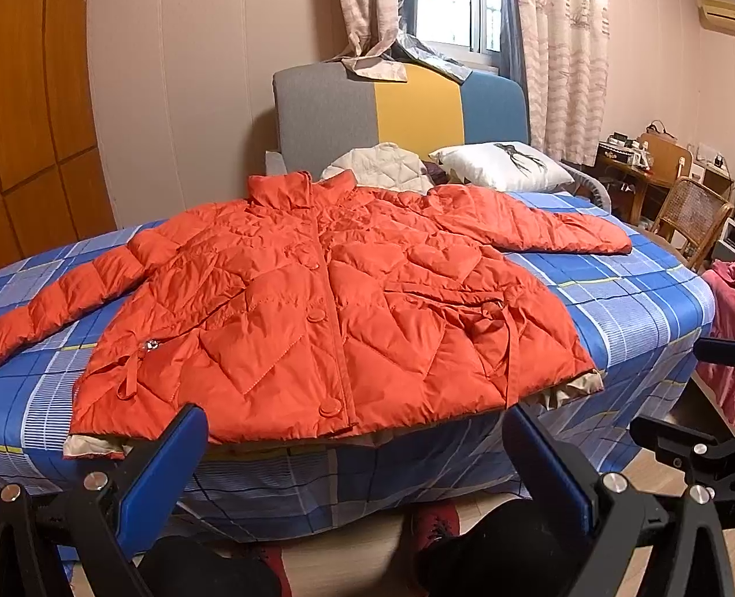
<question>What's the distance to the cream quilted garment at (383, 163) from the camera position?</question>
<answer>Around 121.2 cm.</answer>
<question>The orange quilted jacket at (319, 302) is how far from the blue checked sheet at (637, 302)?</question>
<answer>That's roughly 50.4 cm.</answer>
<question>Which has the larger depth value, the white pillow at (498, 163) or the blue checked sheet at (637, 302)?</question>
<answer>It would be the white pillow.</answer>
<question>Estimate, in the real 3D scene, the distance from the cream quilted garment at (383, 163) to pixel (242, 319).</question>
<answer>roughly 104.4 cm</answer>
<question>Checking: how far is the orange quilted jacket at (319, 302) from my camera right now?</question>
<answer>Estimated at 35.2 cm.</answer>
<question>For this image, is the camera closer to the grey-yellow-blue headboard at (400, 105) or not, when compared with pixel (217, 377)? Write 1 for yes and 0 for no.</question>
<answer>0</answer>
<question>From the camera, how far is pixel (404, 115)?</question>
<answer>Roughly 133.1 cm.</answer>
